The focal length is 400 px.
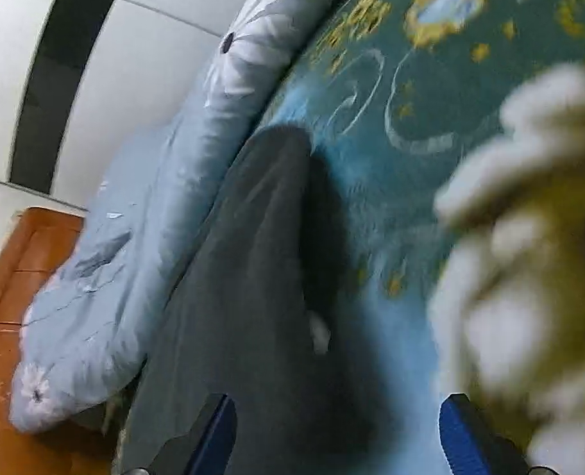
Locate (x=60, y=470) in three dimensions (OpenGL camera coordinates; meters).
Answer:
(-0.667, -0.598, -0.798)

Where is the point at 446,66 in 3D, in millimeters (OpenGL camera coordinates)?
(77, 94, -182)

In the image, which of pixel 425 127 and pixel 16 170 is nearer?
pixel 425 127

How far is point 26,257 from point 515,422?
1.707 meters

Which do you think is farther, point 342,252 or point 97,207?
point 97,207

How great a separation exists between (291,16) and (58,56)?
1587mm

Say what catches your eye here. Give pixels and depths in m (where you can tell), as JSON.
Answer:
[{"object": "light blue quilt", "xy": [156, 218], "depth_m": 0.639}, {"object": "dark grey garment", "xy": [265, 320]}]

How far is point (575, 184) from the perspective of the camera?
0.320ft

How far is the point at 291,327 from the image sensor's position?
17.4 cm

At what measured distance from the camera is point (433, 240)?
0.490 ft

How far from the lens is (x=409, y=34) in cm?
23.0

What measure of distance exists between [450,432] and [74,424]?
118.8 centimetres

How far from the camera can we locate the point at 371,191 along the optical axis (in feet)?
0.678

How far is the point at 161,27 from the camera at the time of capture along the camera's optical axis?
1.445 m

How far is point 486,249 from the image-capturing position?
123mm

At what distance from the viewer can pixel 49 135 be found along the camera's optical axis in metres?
1.625

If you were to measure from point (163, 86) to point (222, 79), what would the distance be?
132.2cm
